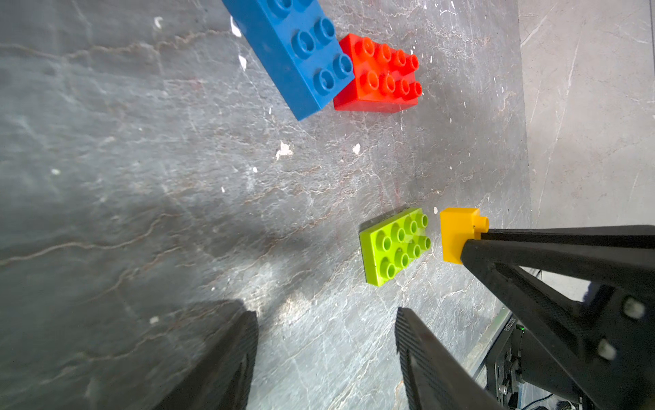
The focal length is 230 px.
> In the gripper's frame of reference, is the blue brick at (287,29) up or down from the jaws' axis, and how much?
You'd move 10.3 cm up.
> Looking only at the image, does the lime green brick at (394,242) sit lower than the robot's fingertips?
No.
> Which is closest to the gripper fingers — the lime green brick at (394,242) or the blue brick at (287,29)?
The lime green brick — that one's closer.
